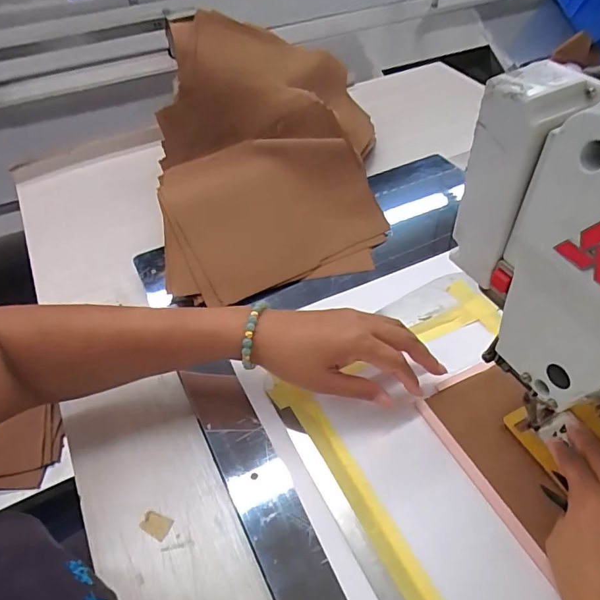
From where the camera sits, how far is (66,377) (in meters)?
0.380

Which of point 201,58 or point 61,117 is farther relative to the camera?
point 61,117

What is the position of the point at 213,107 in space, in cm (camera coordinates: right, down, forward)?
(-10.8, -24.1, 62.2)

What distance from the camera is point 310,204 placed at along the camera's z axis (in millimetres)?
552

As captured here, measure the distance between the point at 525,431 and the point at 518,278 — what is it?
154 millimetres

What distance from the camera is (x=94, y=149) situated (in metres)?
0.770

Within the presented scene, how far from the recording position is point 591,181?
0.717 ft

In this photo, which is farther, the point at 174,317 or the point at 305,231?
the point at 305,231

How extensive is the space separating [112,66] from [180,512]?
0.996 metres

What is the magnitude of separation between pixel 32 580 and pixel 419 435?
28.3 centimetres

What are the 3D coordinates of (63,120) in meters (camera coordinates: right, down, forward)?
(-0.504, -0.377, 1.060)

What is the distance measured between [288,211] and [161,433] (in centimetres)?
28.1

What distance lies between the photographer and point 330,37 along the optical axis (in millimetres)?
1261

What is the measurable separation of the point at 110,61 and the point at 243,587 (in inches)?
42.72

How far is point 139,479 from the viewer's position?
0.387 metres

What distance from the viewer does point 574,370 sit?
0.268 metres

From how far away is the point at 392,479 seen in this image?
1.142 feet

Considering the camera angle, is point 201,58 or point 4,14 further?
point 4,14

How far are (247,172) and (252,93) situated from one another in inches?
4.31

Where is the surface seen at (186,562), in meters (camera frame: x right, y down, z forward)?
(-0.087, 0.205, 0.336)

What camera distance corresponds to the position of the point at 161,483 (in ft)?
1.253

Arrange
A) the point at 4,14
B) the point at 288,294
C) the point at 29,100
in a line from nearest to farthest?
the point at 288,294 < the point at 29,100 < the point at 4,14

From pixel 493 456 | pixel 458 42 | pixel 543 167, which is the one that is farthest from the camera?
pixel 458 42
